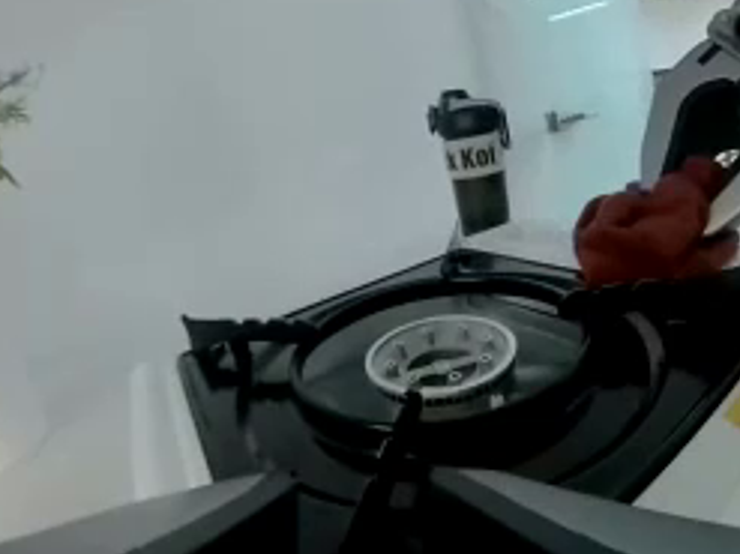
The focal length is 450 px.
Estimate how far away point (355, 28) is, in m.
1.15
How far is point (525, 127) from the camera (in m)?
1.47
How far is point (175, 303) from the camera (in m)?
0.98
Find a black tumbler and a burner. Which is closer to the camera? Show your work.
Black tumbler: at (468, 157), depth ≈ 57.8 cm
Burner: at (444, 357), depth ≈ 20.6 cm
Compare the depths: 20.6 < 57.8
Closer: burner
